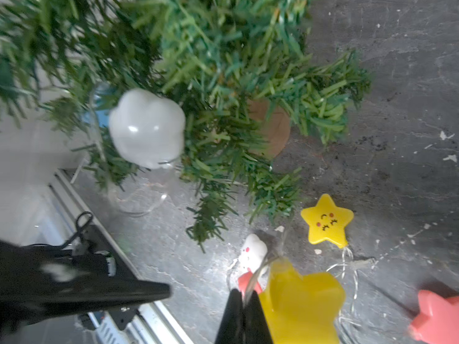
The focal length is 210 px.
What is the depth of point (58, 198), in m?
0.489
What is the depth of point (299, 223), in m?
0.270
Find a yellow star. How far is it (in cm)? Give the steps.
Pixel: (327, 219)
Endpoints: (321, 241), (331, 197)
Apparent size = √((331 − 321)² + (241 − 197)²) = 45 px
Real size ≈ 4.9 cm
Depth = focal length × real size ÷ apparent size = 210 × 4.9 ÷ 45 = 22.9 cm
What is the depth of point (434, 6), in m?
0.254
